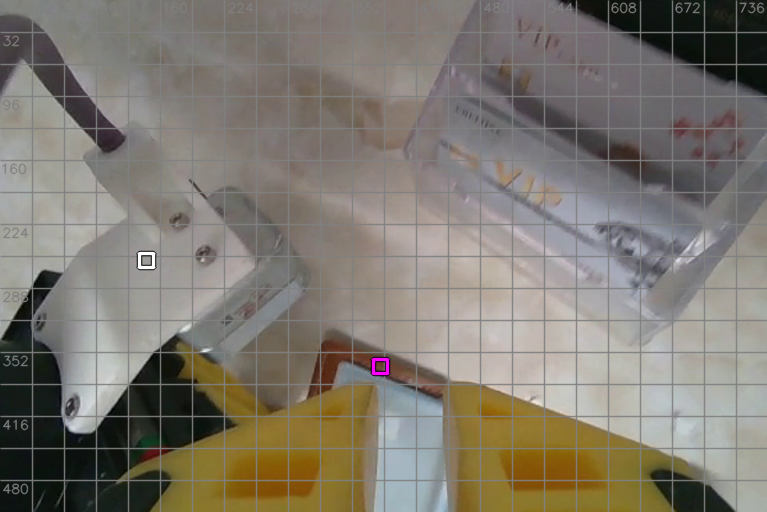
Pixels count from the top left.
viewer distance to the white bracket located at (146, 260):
168 mm.
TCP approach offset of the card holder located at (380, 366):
120 mm.
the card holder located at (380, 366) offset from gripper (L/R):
Left 12 mm.
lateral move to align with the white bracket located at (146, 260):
Left 77 mm.
